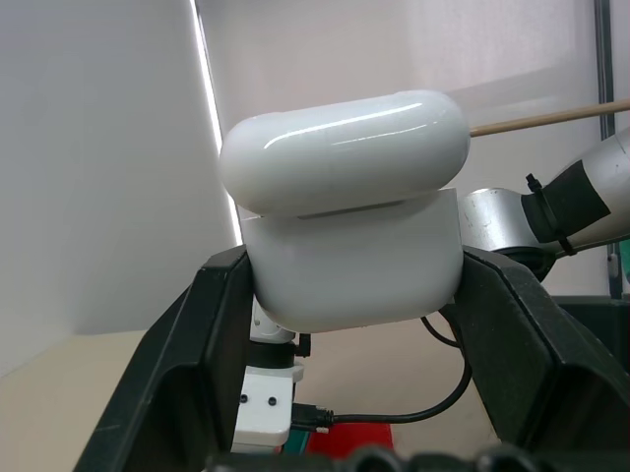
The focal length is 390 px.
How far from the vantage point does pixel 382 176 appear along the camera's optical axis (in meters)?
0.07

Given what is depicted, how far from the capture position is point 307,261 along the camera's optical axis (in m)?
0.09

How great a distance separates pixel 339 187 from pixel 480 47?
1131mm

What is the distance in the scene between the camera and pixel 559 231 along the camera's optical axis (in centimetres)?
27.0

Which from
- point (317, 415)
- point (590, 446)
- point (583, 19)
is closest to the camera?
point (590, 446)

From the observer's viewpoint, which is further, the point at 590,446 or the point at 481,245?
the point at 481,245

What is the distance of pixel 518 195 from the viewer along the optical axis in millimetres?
293

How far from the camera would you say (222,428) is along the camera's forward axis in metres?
0.07

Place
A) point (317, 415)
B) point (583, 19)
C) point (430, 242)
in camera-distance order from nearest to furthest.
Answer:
point (430, 242)
point (317, 415)
point (583, 19)

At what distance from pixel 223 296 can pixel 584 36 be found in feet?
3.93

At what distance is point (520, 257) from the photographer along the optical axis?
0.27 meters

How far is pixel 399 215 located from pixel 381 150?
0.062 feet

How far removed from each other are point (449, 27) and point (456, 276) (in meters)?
1.13

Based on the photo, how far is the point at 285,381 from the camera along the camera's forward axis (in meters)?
0.26

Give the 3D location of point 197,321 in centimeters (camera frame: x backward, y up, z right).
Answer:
(-6.6, -1.4, -2.0)

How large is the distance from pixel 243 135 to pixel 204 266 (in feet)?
0.10

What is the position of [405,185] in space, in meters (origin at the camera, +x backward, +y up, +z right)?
(-0.077, 0.010, 0.018)

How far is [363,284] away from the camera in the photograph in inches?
3.48

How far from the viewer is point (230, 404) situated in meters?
0.07

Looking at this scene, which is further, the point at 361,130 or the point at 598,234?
the point at 598,234

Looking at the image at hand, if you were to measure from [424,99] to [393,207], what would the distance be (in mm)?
24

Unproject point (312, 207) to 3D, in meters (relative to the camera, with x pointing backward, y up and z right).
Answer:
(-0.079, 0.006, -0.001)

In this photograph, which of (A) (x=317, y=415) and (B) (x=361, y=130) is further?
(A) (x=317, y=415)
